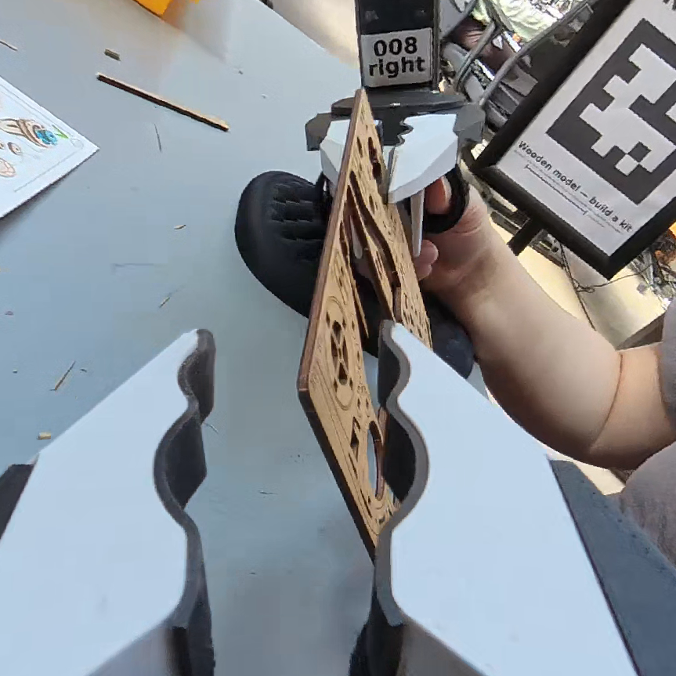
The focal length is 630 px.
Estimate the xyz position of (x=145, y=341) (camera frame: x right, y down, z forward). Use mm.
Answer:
(-86, 2, 273)

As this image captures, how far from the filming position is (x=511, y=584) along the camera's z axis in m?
0.07

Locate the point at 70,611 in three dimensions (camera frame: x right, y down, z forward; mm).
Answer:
(-31, 31, 68)

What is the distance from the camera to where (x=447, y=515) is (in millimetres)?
83

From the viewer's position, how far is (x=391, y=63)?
1.236 ft

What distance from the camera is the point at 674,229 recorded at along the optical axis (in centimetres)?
232.6

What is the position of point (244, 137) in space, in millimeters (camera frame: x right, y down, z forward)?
(-70, -144, 468)

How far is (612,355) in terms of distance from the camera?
1.683 ft

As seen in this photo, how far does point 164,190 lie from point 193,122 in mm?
98

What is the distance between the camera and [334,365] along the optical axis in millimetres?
153

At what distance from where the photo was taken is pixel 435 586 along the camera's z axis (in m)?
0.07

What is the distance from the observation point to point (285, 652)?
21.7 centimetres

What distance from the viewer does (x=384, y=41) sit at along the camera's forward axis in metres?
0.37
